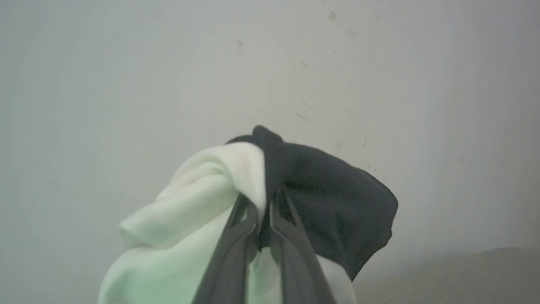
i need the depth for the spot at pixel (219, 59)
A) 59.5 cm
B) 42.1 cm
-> B) 42.1 cm
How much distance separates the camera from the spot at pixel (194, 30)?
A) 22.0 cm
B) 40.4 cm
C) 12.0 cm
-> B) 40.4 cm
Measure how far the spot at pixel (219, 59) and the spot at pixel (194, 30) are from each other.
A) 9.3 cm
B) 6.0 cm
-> B) 6.0 cm
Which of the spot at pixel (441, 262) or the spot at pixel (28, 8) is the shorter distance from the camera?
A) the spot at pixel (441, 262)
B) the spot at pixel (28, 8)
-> B) the spot at pixel (28, 8)
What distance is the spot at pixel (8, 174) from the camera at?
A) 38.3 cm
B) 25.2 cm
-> A) 38.3 cm
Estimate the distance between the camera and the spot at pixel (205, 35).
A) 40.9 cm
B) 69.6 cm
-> A) 40.9 cm
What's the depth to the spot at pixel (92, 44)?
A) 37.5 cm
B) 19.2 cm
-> A) 37.5 cm
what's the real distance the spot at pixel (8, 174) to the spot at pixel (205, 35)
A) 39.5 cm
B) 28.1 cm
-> A) 39.5 cm
